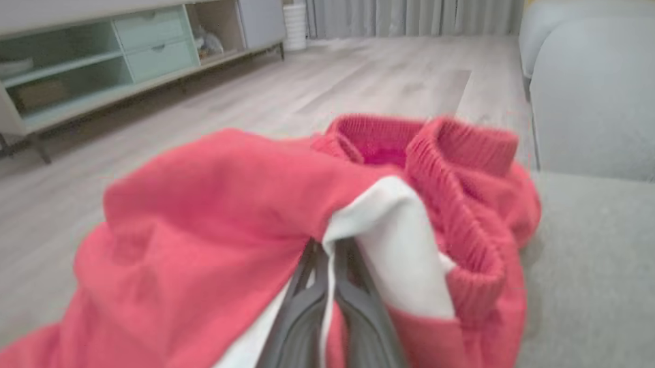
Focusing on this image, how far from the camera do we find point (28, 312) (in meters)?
0.69

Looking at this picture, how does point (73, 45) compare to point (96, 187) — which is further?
point (73, 45)

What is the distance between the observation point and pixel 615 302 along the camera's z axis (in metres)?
0.14

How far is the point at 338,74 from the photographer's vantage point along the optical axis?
2.26 meters

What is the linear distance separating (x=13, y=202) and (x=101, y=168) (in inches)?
12.06

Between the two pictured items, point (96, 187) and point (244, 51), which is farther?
point (244, 51)

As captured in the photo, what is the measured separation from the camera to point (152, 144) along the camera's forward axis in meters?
1.50

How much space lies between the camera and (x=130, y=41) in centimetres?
167.3

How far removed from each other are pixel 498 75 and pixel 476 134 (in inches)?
81.90

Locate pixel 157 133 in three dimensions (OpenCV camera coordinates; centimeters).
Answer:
(-80.6, -23.5, 160.4)

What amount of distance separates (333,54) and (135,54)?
162.1cm

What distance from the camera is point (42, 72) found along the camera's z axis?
1.41 meters

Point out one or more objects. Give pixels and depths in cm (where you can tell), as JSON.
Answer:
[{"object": "wooden floor", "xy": [373, 90], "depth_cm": 188.4}, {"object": "garment", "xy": [203, 234]}]

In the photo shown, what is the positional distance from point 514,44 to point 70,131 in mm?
3050

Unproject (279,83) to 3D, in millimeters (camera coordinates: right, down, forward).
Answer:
(-309, -641, 2213)

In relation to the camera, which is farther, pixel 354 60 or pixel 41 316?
pixel 354 60

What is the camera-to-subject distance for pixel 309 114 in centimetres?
162.3

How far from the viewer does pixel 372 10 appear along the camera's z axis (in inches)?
136.83
